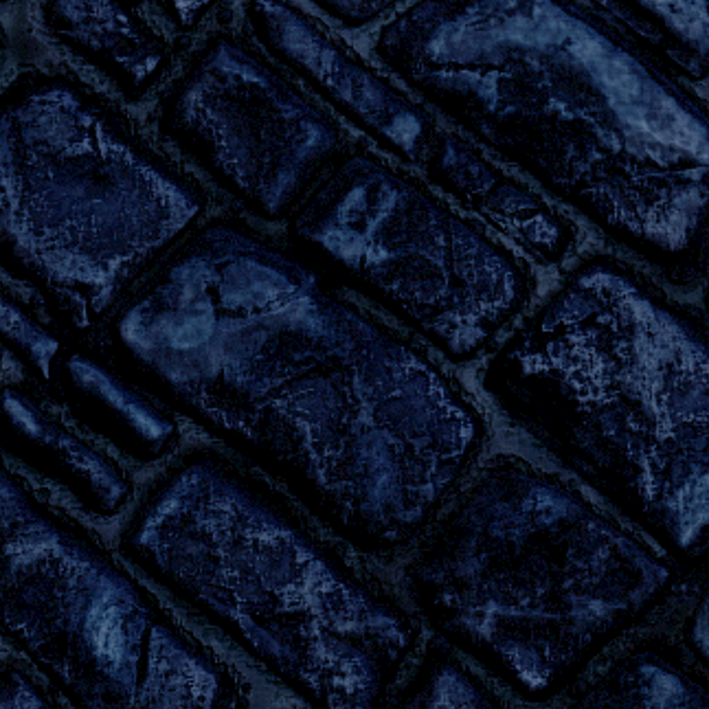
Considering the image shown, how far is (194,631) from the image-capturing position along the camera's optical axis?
225cm

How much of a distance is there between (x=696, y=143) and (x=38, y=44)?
219 cm

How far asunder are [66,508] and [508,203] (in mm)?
1705

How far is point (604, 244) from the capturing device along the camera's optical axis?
223 centimetres

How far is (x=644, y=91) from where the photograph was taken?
7.32 feet

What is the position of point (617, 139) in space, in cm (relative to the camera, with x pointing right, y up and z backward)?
(86, 71, -223)

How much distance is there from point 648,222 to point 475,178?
0.57m

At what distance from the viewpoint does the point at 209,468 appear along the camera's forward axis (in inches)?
88.7

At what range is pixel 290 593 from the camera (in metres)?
2.25

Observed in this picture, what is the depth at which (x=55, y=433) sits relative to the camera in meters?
2.26

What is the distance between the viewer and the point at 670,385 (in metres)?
2.23

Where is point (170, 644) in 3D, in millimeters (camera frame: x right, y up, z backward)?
(-570, -886, -2254)

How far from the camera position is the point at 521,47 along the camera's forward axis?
7.34ft

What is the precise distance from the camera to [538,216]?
88.1 inches

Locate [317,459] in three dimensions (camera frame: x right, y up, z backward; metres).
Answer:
(-0.12, -0.32, -2.25)

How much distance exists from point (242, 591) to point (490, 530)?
0.80 m

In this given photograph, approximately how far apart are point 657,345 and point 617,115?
2.49 feet

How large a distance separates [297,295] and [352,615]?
3.32ft
